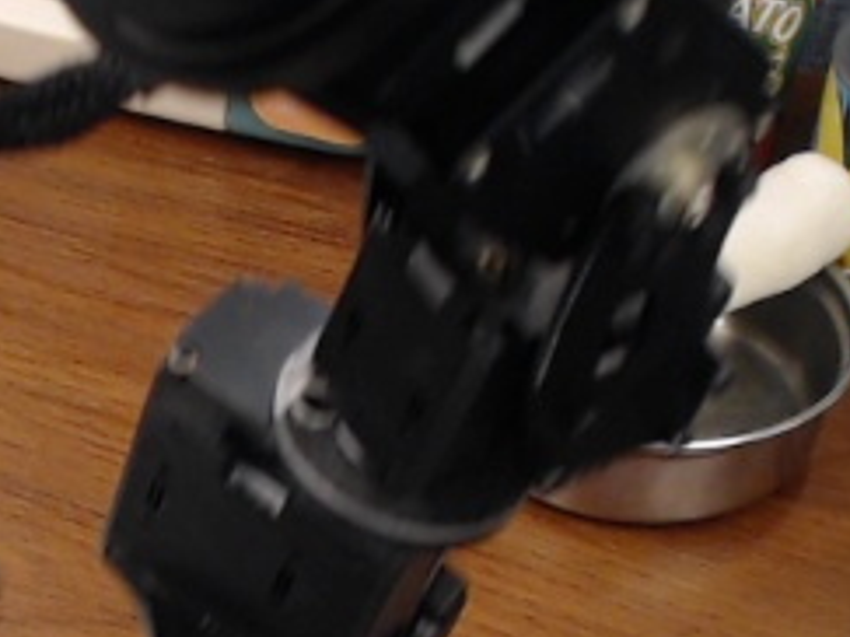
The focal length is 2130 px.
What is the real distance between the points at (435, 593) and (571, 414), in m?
0.093
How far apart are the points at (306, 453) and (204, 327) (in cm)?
2.8
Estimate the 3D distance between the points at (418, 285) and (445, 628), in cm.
10.5
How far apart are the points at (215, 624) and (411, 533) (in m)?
0.048
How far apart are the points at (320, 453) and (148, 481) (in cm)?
3.6
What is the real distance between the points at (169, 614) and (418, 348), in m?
0.070
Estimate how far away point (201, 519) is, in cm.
32.3
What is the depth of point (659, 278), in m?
0.264
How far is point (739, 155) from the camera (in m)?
0.252
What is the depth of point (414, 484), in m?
0.294
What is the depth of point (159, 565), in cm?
33.5
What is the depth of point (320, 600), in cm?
31.9
